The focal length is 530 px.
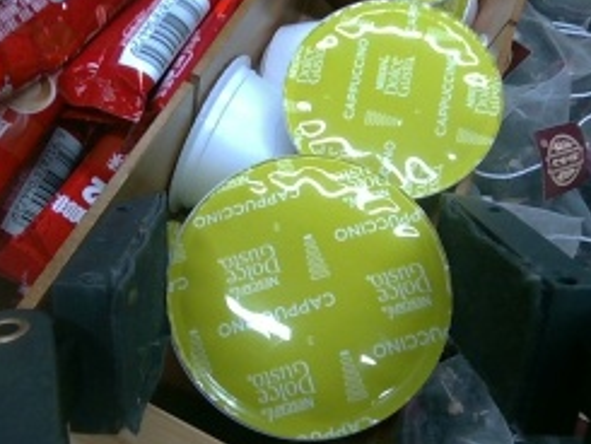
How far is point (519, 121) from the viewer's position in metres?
0.157

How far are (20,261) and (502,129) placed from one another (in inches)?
5.35

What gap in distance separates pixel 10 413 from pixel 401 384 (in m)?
0.052

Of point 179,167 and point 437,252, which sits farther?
point 179,167

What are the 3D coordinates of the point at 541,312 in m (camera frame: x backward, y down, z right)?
(-0.071, 0.012, 0.032)

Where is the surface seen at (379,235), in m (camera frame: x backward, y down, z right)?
(-0.085, 0.002, 0.013)

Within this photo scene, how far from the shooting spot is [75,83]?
12.7 centimetres

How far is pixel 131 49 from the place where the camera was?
0.418ft

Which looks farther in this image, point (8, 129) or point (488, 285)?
point (8, 129)

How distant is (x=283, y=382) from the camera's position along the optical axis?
79mm

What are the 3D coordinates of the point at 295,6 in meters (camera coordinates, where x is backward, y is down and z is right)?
(-0.185, -0.078, 0.000)

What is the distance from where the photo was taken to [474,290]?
0.287ft

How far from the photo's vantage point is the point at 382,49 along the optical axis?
0.430 ft

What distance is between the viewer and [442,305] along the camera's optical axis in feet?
0.272

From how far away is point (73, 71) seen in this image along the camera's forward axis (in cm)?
12.8

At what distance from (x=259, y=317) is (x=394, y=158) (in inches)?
2.39

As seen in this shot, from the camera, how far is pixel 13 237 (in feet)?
0.439

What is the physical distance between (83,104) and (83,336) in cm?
7.9

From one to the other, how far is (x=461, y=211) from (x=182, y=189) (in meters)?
0.076

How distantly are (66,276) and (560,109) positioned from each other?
5.98 inches

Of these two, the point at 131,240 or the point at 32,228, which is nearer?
the point at 131,240
